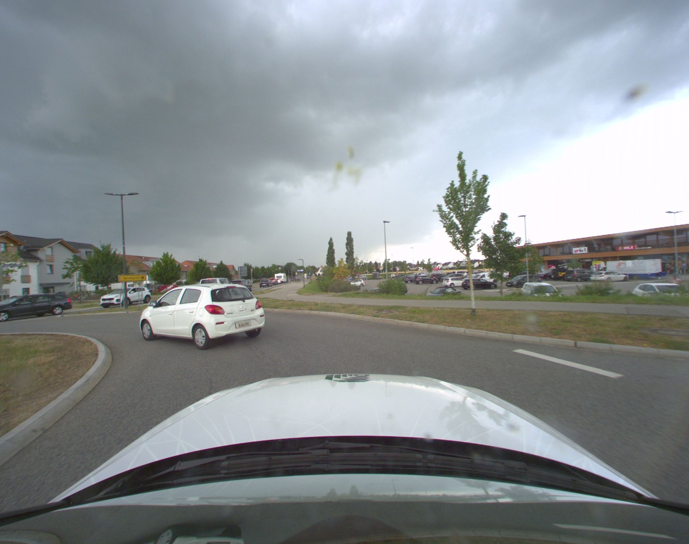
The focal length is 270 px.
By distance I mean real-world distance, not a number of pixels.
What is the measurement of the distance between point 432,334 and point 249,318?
4.51m

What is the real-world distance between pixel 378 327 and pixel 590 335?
481 centimetres

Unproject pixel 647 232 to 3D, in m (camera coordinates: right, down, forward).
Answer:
(59.51, -7.63, 53.32)

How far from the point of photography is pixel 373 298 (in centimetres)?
1684

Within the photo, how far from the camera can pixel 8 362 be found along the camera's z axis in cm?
535

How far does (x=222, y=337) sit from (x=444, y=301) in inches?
422

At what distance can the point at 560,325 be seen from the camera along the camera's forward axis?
271 inches

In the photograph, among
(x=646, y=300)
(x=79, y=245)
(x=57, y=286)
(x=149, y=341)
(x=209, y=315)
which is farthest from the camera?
(x=79, y=245)

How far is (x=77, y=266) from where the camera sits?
120ft

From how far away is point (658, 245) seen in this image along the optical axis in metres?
51.6

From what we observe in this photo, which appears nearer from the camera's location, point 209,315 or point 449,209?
point 209,315

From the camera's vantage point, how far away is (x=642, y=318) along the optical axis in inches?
296

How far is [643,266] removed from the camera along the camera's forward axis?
37544 mm

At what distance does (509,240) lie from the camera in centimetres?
1753

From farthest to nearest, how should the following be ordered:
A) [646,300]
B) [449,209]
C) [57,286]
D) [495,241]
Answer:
[57,286] → [495,241] → [646,300] → [449,209]

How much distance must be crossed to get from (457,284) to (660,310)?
32.1 meters

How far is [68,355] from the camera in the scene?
5.90 m

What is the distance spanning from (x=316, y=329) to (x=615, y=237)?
259 feet

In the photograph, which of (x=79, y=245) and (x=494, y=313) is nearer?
(x=494, y=313)

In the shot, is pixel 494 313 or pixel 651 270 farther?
pixel 651 270

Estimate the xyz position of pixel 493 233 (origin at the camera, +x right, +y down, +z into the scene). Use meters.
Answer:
(9.24, -2.34, 16.77)

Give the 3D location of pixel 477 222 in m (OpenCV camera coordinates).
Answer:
(4.40, -1.61, 8.94)

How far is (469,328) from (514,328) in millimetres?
1003
